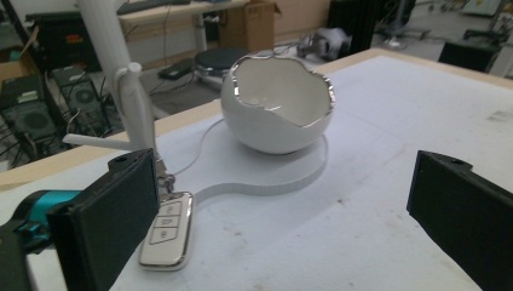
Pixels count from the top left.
Between the white key fob and the white egg-shaped bowl, the object deeper in the scene is the white egg-shaped bowl.
The width across the white egg-shaped bowl works out to 5.1 inches.
